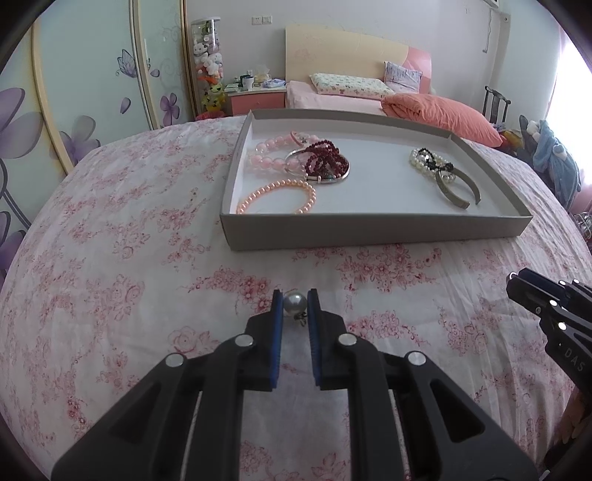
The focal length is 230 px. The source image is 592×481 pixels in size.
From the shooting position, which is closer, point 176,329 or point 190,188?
point 176,329

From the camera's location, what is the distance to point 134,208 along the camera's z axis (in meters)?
0.187

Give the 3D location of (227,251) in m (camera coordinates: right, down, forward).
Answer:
(-0.048, 0.007, 0.157)

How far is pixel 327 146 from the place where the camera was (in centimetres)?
22.6

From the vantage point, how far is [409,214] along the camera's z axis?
0.137 m

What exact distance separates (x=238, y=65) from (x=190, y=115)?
2.101 ft

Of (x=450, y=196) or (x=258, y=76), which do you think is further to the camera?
(x=258, y=76)

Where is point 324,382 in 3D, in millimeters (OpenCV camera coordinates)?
(9, 44, 61)

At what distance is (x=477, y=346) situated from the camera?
108mm

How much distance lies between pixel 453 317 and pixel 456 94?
119.79 inches

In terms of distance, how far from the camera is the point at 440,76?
1.620m

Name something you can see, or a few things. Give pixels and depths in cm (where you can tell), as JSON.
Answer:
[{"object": "grey tray", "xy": [370, 228], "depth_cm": 14.5}, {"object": "pink pearl bracelet", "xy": [278, 195]}, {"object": "floral bedspread", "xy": [129, 259], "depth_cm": 14.8}, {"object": "orange pillow", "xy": [440, 114], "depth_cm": 87.8}, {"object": "pink nightstand", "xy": [255, 98], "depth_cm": 154.6}, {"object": "black bow", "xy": [429, 160], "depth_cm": 24.3}]

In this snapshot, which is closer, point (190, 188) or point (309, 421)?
point (309, 421)

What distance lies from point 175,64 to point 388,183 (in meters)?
1.974

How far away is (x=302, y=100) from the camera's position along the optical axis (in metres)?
1.306

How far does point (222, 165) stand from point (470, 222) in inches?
9.78

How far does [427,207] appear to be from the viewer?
19.5 centimetres

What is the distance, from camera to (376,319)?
0.127m
